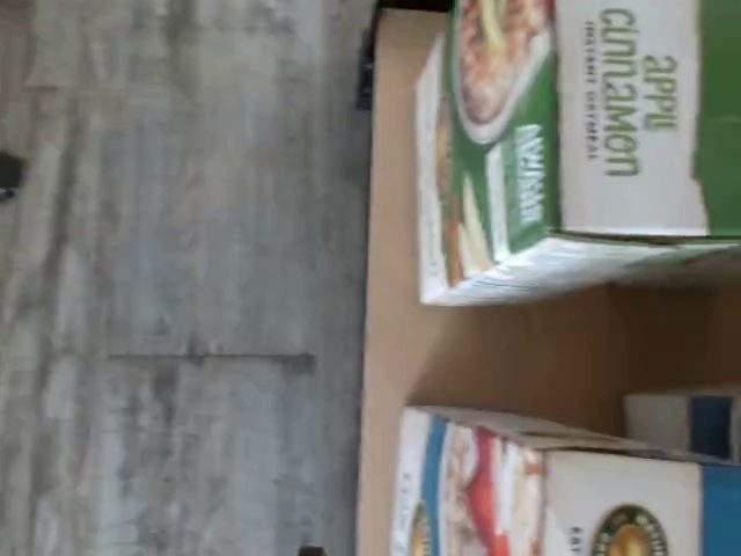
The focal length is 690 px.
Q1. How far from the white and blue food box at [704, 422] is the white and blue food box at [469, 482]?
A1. Approximately 13.0 centimeters.

